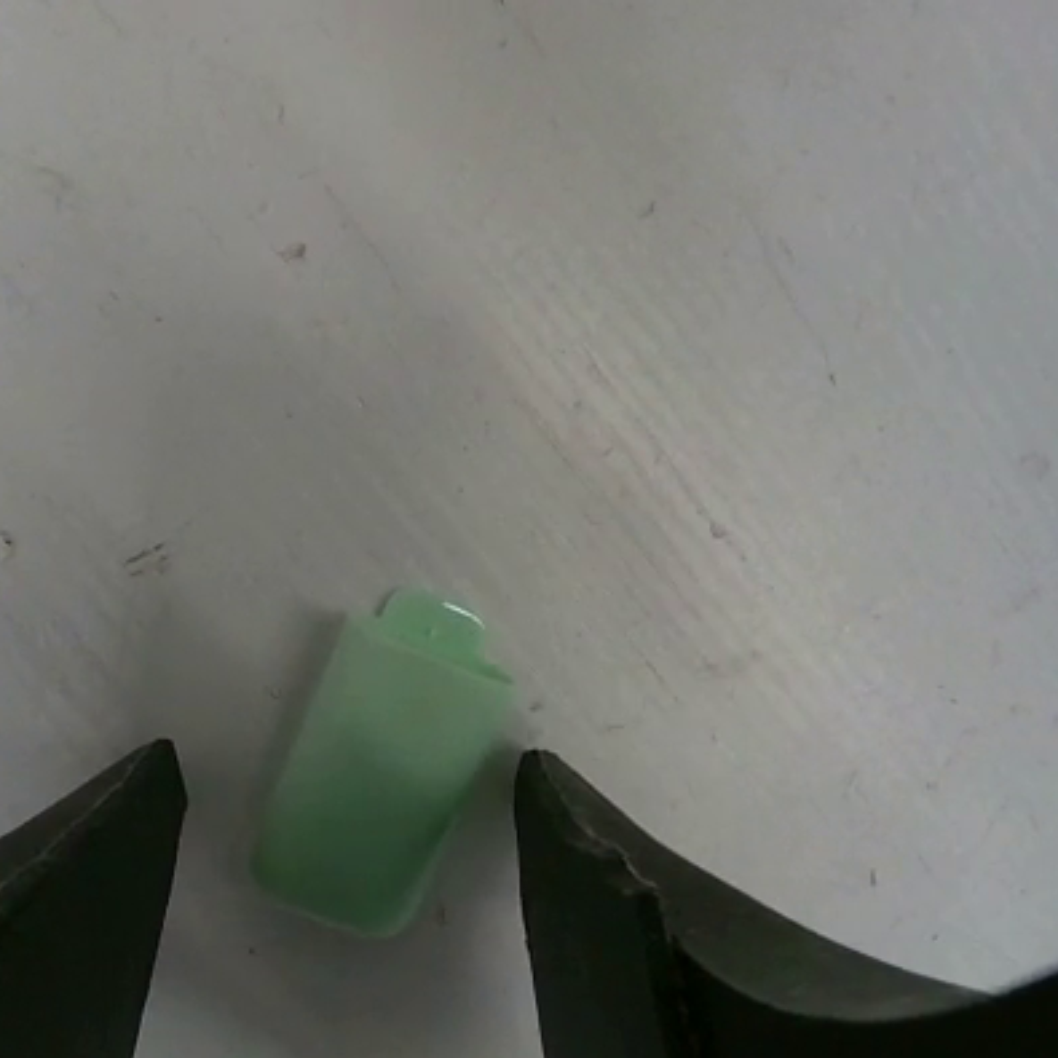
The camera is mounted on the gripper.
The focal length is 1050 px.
Before I do anything, I need to know how wide the green marker is. Reply in plain English.
Answer:
It measures about 2.2 cm.
how big is the green marker lengthwise
Reply in plain English.
Answer:
I'd put the green marker at 4.5 cm.
